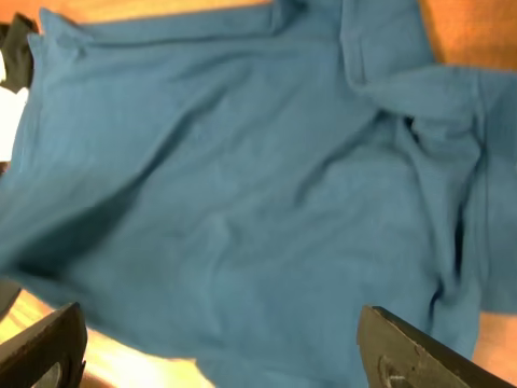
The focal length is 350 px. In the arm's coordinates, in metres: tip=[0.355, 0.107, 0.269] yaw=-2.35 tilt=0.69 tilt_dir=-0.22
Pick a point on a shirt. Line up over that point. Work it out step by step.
Shirt: at (243, 183)
Where the gripper would land: (342, 265)
Error right in the picture ≈ -0.106 m
Error up in the picture ≈ 0.090 m
Picture right, in the arm's axes = (cos(yaw), sin(yaw)) = (cos(-2.35), sin(-2.35)) = (-0.703, -0.711)
Picture up, in the arm's axes = (-sin(yaw), cos(yaw)) = (0.711, -0.703)
Move = error right * picture right + error up * picture up = -0.106 * (-0.703, -0.711) + 0.090 * (0.711, -0.703) = (0.139, 0.012) m
Target = tip + move = (0.355, 0.107) + (0.139, 0.012) = (0.494, 0.119) m
Distance to move = sqrt(0.139^2 + 0.012^2) = 0.140 m
Lined up to begin with (within 0.02 m)? 0.140 >= 0.02, so no
